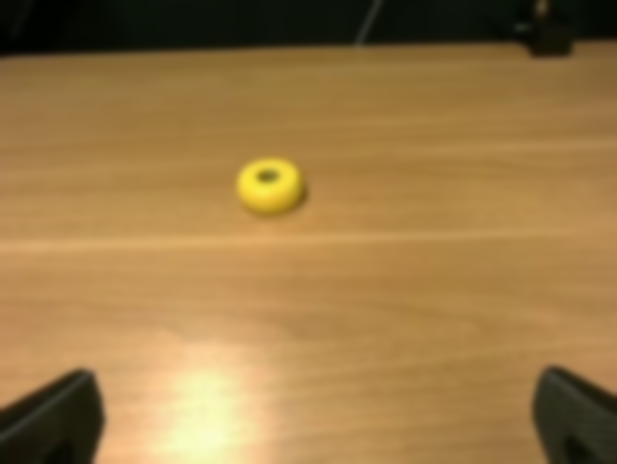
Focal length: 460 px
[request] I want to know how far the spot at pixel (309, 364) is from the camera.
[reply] approximately 9.4 inches
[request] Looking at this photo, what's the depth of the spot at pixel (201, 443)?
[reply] approximately 8.3 inches
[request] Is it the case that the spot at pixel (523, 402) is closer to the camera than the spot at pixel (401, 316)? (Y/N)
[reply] Y
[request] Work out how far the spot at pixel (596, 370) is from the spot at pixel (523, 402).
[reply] approximately 1.8 inches
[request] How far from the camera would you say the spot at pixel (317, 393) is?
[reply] approximately 9.0 inches
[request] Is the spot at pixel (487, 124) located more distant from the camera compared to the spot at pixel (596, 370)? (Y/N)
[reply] Y
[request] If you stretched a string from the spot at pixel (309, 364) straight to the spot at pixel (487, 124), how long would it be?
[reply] approximately 11.7 inches
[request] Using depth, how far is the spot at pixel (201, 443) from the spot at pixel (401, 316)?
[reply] approximately 4.9 inches
